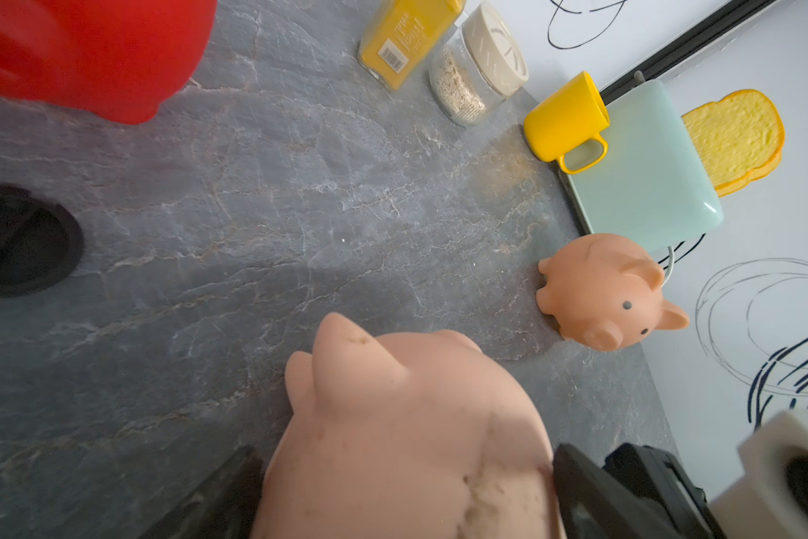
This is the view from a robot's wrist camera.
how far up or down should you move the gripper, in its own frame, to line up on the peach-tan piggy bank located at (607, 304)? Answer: down: 0.060 meters
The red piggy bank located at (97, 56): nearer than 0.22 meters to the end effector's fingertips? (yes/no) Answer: yes
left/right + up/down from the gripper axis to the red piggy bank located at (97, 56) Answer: left: 0.087 meters; up: 0.101 meters
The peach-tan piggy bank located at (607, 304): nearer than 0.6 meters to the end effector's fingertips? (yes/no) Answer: yes
